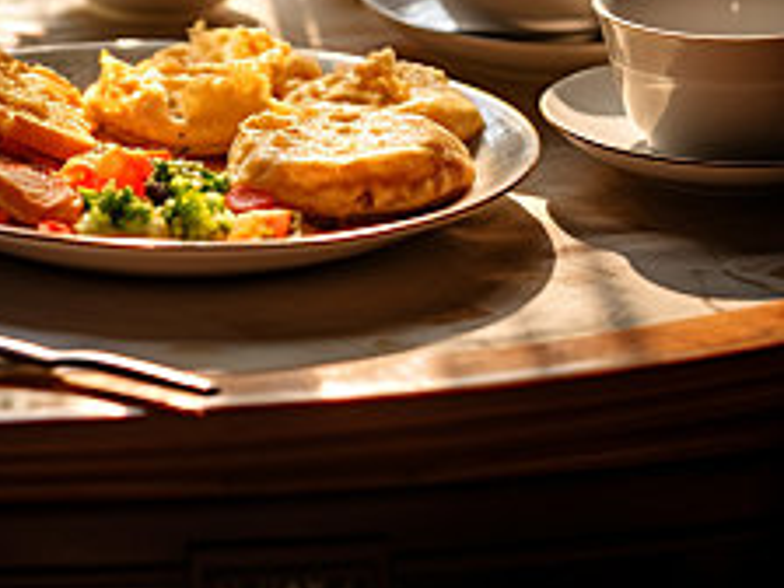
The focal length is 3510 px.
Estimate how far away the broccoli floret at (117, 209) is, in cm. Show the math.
Edge pixels: (80, 224), (166, 228)
Real size ≈ 3.3 cm
Apparent size = √((166 - 80)² + (228 - 224)²) = 86 px
Depth = focal length · real size / apparent size = 3510 · 3.3 / 86 = 134.7 cm
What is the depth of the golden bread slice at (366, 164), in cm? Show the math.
Edge pixels: (227, 164), (474, 164)
Real size ≈ 9.5 cm
Apparent size = 474 - 227 = 247 px
Depth = focal length · real size / apparent size = 3510 · 9.5 / 247 = 135.0 cm
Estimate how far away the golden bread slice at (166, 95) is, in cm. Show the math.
Edge pixels: (97, 73), (269, 102)
Real size ≈ 7.1 cm
Apparent size = √((269 - 97)² + (102 - 73)²) = 174 px
Depth = focal length · real size / apparent size = 3510 · 7.1 / 174 = 143.2 cm
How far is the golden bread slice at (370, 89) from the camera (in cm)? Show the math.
Edge pixels: (290, 87), (480, 135)
Real size ≈ 8.0 cm
Apparent size = √((480 - 290)² + (135 - 87)²) = 196 px
Depth = focal length · real size / apparent size = 3510 · 8.0 / 196 = 143.3 cm
